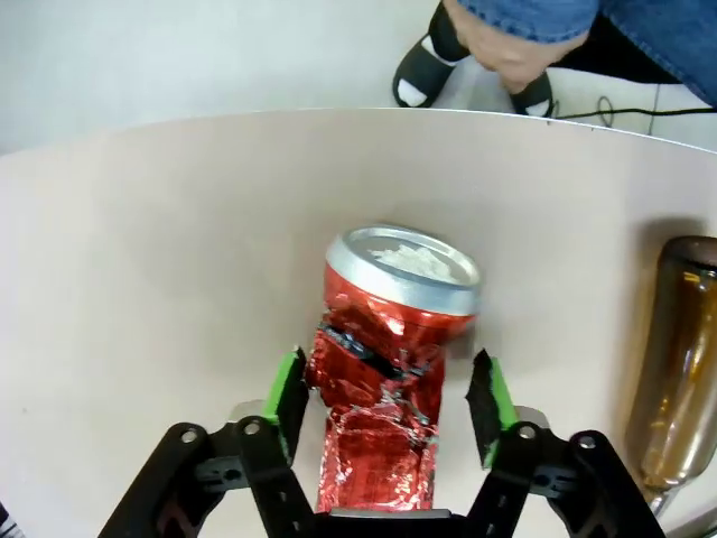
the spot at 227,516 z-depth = 19.7 cm.
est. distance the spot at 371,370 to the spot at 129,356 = 11.8 cm.
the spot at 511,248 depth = 14.7 cm.
